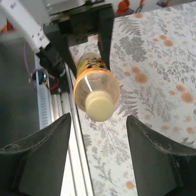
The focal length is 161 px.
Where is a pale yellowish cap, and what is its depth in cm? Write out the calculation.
Location: (99, 105)
Edge pixels: (99, 90), (99, 121)
Apparent span = 121 - 90 = 31 px
Physical span ≈ 3.3 cm
Distance = focal length * physical span / apparent span = 161 * 3.3 / 31 = 17.1 cm
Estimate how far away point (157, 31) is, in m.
0.714
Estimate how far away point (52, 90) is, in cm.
59.0
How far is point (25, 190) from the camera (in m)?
0.066
